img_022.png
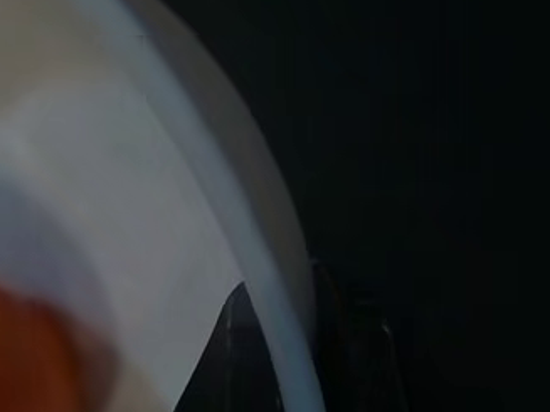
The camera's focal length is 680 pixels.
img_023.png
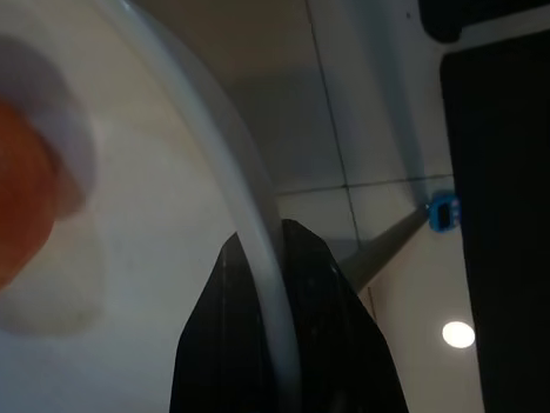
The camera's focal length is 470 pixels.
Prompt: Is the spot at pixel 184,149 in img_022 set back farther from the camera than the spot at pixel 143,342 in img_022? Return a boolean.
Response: False

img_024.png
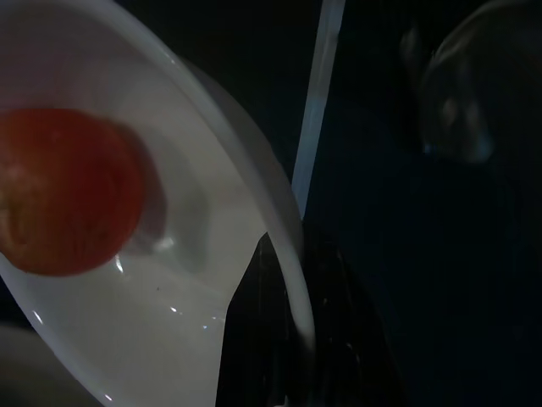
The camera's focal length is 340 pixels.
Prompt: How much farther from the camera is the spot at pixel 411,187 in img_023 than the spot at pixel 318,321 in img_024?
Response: 791 millimeters.

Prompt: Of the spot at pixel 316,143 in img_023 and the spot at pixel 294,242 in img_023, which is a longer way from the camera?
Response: The spot at pixel 316,143 in img_023.

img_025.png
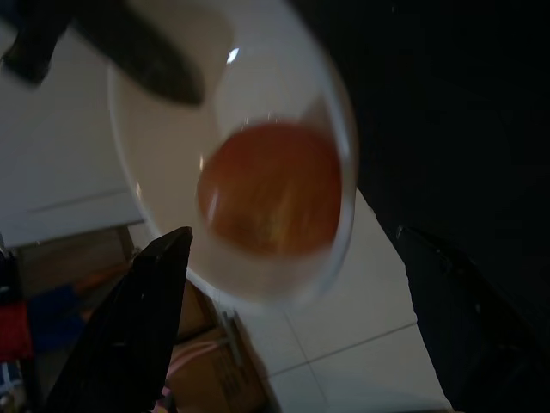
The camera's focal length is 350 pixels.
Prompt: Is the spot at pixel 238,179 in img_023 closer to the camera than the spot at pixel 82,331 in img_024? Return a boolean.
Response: True

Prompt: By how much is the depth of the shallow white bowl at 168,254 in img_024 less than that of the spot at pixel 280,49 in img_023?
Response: 684 millimeters.

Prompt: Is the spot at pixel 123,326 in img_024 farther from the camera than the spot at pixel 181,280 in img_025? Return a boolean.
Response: True

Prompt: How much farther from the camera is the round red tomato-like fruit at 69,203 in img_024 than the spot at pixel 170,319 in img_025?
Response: 25 millimeters.

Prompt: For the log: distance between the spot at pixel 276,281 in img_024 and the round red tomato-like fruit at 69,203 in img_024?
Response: Approx. 80 millimeters.

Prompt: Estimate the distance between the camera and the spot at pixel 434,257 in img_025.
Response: Approx. 85 millimeters.

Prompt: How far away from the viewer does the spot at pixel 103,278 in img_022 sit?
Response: Approx. 136 millimeters.

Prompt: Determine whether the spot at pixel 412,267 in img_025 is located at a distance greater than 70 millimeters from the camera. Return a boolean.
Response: True

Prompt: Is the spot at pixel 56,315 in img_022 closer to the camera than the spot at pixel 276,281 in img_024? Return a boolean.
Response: False

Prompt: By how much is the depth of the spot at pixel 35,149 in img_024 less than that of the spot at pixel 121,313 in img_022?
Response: 35 millimeters.

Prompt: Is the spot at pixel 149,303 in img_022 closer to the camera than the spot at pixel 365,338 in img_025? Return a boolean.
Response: True

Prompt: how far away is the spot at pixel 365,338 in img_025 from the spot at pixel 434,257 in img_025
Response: Approx. 1050 millimeters.

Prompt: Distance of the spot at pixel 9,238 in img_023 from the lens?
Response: Approx. 124 millimeters.

